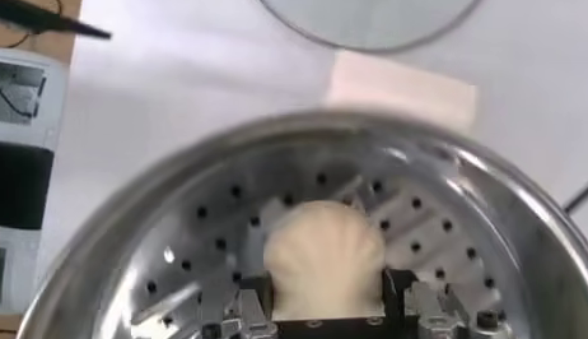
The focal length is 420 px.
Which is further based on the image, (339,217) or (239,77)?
(239,77)

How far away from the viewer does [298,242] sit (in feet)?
0.749

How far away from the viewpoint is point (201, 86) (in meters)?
0.414

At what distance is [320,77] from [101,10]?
22.3 centimetres

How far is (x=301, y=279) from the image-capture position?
0.733 ft

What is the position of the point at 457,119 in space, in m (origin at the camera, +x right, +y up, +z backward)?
(0.164, 0.050, -0.416)

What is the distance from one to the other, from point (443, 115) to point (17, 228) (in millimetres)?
875

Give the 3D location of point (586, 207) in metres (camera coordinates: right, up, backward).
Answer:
(0.299, -0.038, -0.414)

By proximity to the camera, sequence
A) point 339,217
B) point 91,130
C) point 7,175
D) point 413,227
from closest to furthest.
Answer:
1. point 339,217
2. point 413,227
3. point 91,130
4. point 7,175

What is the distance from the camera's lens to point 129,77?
0.413 m

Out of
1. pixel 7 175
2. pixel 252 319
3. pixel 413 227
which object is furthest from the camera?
pixel 7 175

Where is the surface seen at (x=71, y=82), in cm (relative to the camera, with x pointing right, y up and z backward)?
(-21.5, 8.4, -41.4)

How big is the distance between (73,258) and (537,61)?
44.4cm

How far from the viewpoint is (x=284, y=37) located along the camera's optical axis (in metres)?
0.415

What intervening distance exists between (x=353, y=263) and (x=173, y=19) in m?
0.313

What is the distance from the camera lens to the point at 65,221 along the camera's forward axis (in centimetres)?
40.6

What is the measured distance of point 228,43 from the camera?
41.6 cm

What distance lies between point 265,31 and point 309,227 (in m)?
0.252

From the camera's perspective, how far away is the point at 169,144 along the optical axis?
410 mm

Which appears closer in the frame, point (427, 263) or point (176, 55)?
point (427, 263)

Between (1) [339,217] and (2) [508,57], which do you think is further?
(2) [508,57]

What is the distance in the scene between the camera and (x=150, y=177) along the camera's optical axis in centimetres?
25.7

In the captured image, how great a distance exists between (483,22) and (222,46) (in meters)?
0.261
